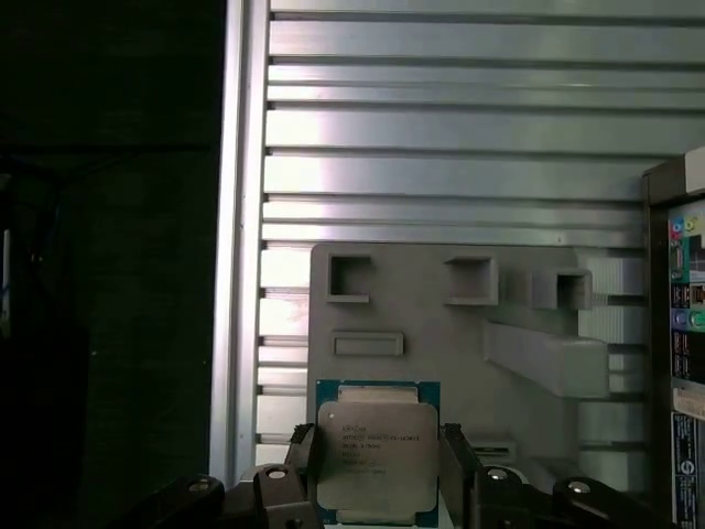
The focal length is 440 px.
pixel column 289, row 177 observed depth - 36.7 centimeters
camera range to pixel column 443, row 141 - 36.5 centimeters
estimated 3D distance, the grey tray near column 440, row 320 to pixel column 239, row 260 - 17.2 centimeters
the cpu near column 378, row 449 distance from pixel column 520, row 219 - 26.8 centimeters
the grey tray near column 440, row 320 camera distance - 35.2 centimeters
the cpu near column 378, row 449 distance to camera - 15.4 centimeters
